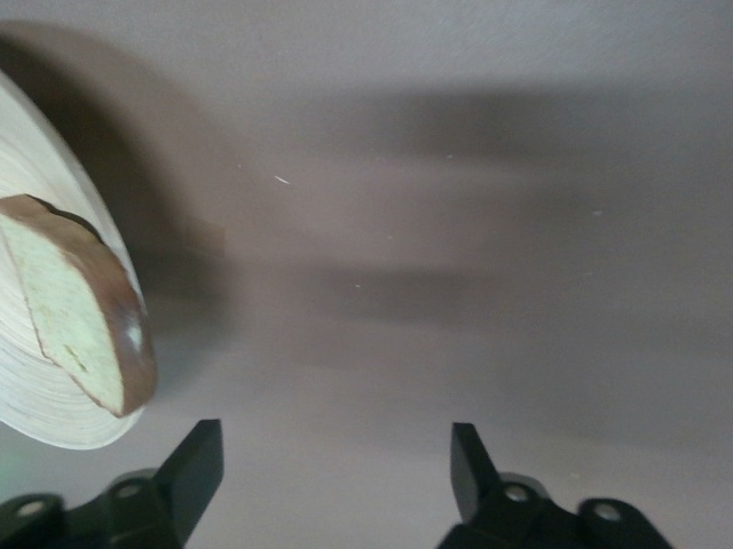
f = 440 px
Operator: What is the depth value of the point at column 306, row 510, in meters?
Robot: I'd say 0.40 meters.
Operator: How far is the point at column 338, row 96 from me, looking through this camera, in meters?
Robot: The depth is 0.23 meters.
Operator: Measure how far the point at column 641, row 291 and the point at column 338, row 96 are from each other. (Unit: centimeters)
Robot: The distance is about 20 centimeters.
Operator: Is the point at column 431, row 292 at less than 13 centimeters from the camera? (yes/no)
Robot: no
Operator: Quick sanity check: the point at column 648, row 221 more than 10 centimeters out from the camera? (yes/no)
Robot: yes
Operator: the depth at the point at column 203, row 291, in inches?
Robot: It's 12 inches away.
